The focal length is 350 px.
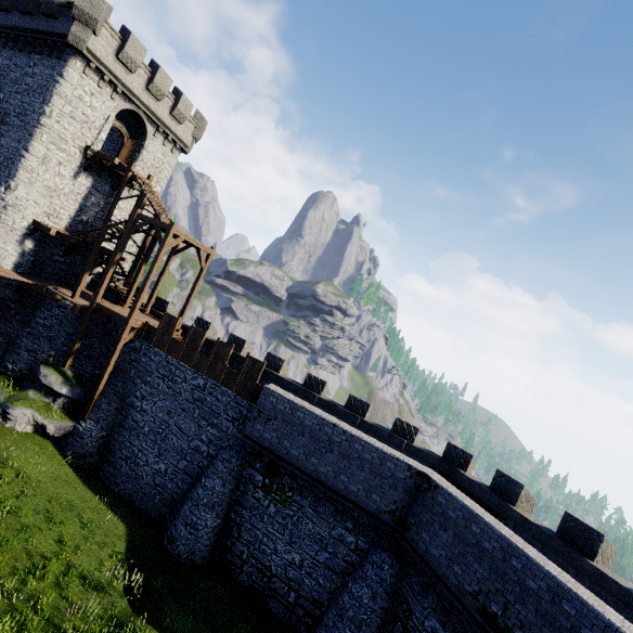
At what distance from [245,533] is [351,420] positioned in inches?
304

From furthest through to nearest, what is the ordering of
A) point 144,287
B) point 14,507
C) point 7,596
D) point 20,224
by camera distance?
point 20,224
point 144,287
point 14,507
point 7,596

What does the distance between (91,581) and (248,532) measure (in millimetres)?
6472

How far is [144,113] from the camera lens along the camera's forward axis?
1016 inches

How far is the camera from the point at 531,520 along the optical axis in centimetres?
1403

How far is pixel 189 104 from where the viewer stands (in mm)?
27868

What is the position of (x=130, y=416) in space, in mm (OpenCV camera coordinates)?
(-10659, 5791, 19551)

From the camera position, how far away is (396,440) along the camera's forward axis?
18671 mm

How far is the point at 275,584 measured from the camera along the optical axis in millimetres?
15657

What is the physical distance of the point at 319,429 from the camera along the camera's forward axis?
1581cm

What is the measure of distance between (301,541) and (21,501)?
1179 cm

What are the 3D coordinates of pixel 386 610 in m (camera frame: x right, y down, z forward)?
(2.77, 11.74, 13.64)

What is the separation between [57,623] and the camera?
32.4 ft

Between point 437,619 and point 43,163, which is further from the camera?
point 43,163

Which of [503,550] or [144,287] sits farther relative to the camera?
[144,287]

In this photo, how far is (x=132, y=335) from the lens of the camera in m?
19.8

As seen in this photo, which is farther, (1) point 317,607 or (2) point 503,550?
(1) point 317,607

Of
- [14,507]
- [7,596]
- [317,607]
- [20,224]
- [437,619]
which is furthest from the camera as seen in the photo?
[20,224]

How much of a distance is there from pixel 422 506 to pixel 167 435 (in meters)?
13.3

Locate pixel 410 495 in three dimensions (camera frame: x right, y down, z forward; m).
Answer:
(3.85, 7.42, 14.23)

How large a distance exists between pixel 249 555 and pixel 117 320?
46.8ft

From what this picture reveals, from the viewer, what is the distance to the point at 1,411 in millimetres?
17578

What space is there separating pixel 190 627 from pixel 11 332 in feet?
64.9
